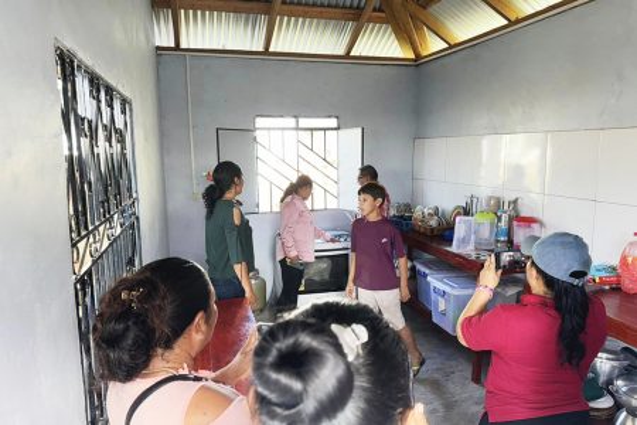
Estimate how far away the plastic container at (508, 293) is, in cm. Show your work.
Opposite edges: (486, 309), (524, 274)
Physical span ≈ 36.2 cm
Span in the image = sqrt((524 - 486)^2 + (309 - 274)^2) = 52 px
Focal length ≈ 450 px
Distance = focal length * physical span / span in the image = 450 * 36.2 / 52 = 313.3 cm
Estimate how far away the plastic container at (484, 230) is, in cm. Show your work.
Opposite edges: (485, 211), (485, 250)
Physical span ≈ 29.7 cm
Span in the image = 250 - 211 = 39 px
Distance = focal length * physical span / span in the image = 450 * 29.7 / 39 = 342.7 cm
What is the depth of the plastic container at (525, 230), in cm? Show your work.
Opposite edges: (518, 215), (518, 248)
Physical span ≈ 23.6 cm
Span in the image = 248 - 215 = 33 px
Distance = focal length * physical span / span in the image = 450 * 23.6 / 33 = 321.8 cm
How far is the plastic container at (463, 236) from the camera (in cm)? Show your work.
Opposite edges: (463, 215), (463, 253)
Physical span ≈ 29.2 cm
Span in the image = 253 - 215 = 38 px
Distance = focal length * physical span / span in the image = 450 * 29.2 / 38 = 345.8 cm
